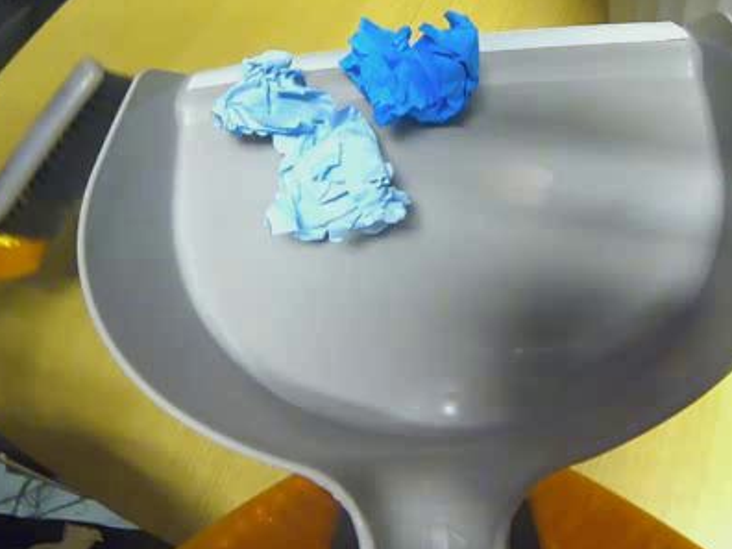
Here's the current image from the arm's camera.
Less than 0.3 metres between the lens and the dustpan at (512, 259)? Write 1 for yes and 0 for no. 1
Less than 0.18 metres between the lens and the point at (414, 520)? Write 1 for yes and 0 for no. 1
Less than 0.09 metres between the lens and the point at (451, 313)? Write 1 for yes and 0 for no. 0
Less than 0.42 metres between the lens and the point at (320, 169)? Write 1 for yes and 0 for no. 1
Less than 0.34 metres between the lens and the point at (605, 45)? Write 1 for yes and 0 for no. 1
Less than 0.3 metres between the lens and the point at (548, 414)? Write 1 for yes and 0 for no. 1
